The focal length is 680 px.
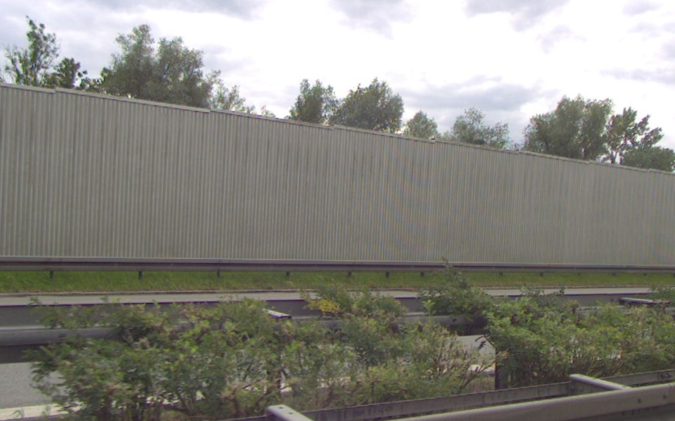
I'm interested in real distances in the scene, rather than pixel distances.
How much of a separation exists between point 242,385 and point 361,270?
16284mm

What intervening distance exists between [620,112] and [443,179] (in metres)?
56.0

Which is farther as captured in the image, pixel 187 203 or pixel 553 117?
pixel 553 117

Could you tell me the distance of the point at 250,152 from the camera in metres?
18.9

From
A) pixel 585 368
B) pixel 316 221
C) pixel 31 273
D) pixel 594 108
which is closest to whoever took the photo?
pixel 585 368

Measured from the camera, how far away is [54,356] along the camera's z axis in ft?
9.27

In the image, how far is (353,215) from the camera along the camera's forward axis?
2091 cm

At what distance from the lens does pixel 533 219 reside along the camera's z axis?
25.6 meters

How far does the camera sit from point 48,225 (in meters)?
15.8

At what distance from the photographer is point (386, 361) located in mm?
3485

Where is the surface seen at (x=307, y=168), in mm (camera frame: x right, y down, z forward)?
(-921, -1175, 19913)

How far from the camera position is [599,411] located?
356cm

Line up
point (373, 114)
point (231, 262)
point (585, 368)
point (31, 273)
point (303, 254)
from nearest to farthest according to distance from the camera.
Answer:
point (585, 368) < point (31, 273) < point (231, 262) < point (303, 254) < point (373, 114)

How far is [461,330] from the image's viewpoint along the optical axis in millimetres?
4919

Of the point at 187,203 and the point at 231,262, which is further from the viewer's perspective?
the point at 187,203

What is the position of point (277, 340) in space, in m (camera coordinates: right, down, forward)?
(-0.33, 0.68, 3.62)

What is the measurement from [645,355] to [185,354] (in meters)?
3.36

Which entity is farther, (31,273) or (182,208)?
(182,208)

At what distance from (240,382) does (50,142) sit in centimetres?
1452

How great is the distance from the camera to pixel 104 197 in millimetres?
16559

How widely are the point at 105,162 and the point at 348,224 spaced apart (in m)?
7.60

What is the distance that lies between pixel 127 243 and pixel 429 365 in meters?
14.4

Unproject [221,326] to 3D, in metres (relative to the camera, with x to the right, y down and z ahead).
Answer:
(-0.65, 0.62, 3.70)
